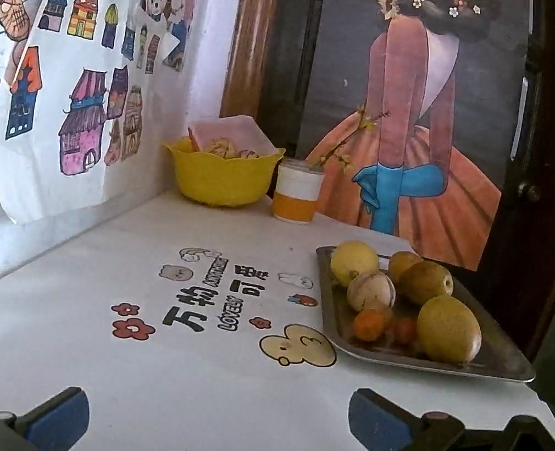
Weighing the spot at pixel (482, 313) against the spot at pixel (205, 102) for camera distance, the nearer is the spot at pixel (482, 313).
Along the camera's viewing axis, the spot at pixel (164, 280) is 14.2 inches out.
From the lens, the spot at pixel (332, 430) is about 8.3 inches away.
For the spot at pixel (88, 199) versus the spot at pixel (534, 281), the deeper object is the spot at pixel (534, 281).
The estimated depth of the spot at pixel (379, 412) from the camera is 4.4 inches.
